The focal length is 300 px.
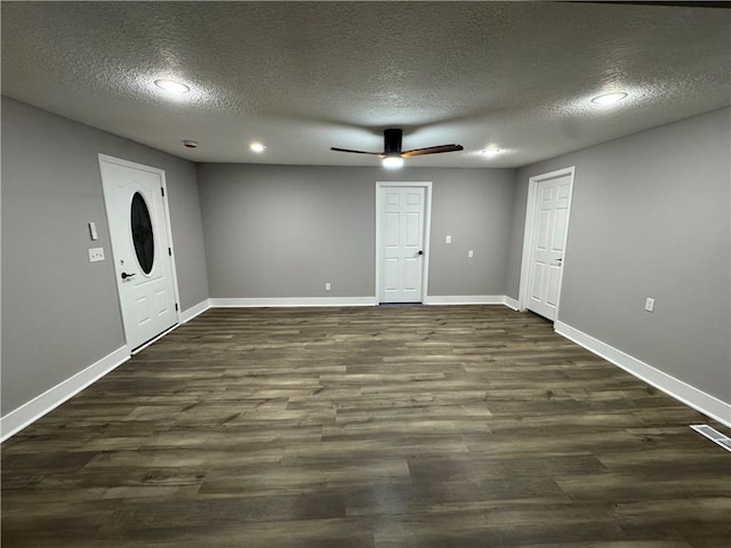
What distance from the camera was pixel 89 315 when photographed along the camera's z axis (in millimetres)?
2746

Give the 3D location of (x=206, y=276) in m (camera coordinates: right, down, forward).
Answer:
(-2.67, 0.05, 4.99)

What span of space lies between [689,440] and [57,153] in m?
5.24

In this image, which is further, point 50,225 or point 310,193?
point 310,193

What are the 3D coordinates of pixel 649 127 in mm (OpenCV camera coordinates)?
(2593, -1341, 2715)

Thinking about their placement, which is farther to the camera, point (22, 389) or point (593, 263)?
point (593, 263)

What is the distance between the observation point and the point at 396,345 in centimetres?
357

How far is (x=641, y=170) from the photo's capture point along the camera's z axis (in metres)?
2.87

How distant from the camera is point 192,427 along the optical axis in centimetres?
218

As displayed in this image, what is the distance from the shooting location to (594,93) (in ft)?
6.45

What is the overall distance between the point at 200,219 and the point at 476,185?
456 centimetres

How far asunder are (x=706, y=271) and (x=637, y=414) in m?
1.26

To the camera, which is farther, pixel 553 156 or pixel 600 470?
pixel 553 156

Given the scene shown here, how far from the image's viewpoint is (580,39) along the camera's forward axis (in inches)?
54.6

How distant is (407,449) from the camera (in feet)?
6.51

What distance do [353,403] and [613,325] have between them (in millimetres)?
2894

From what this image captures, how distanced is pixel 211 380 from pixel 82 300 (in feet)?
4.39

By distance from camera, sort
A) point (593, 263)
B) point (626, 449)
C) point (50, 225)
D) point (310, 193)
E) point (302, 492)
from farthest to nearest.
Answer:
point (310, 193) > point (593, 263) > point (50, 225) > point (626, 449) > point (302, 492)

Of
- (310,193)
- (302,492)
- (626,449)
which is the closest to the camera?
(302,492)

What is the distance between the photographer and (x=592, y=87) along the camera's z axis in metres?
1.88

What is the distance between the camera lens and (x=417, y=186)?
4.95 m

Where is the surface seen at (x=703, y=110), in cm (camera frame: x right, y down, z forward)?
(258, -125, 227)

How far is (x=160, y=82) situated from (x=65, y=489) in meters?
2.43
